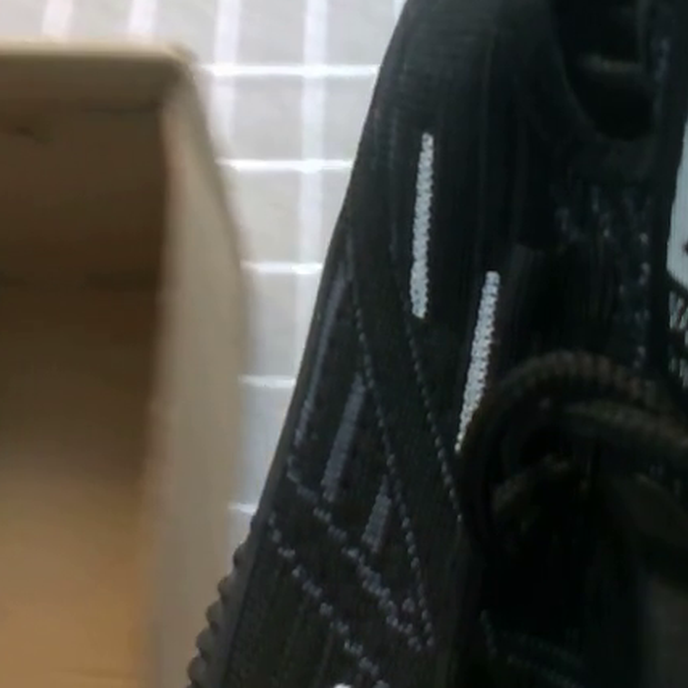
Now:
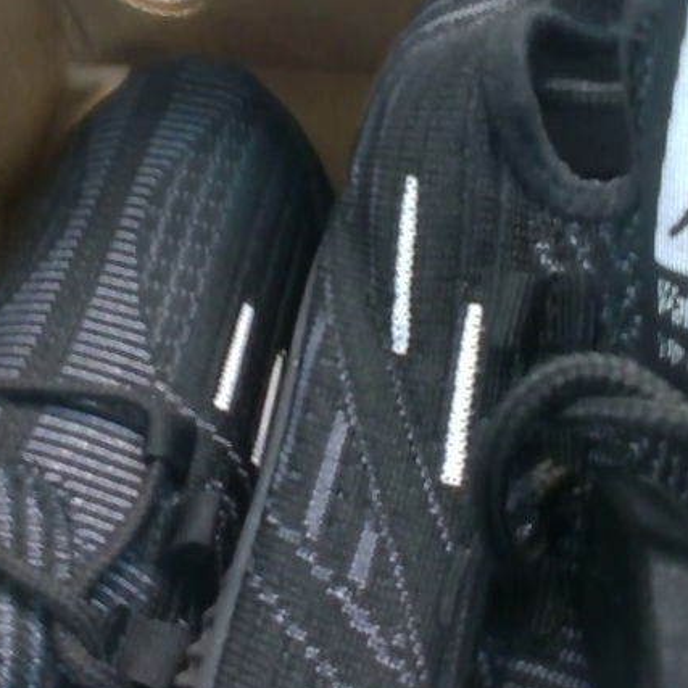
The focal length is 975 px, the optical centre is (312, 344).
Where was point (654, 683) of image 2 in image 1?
on the gripper
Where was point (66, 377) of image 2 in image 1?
out of view
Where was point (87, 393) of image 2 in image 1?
out of view
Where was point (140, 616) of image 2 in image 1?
out of view
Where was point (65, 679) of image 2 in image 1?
out of view
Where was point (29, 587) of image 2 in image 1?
out of view
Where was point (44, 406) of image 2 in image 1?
out of view
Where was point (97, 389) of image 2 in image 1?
out of view
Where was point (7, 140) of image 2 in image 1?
out of view
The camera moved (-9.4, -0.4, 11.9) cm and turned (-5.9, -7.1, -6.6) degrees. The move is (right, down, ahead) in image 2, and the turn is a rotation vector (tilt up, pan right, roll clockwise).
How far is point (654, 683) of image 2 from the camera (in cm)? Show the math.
Same point in image 1: it moves with the camera, so can't triangulate
Estimated depth ≈ 6.7 cm
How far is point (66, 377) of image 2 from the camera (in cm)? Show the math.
Same point in image 1: out of view, so can't triangulate
Estimated depth ≈ 19.0 cm
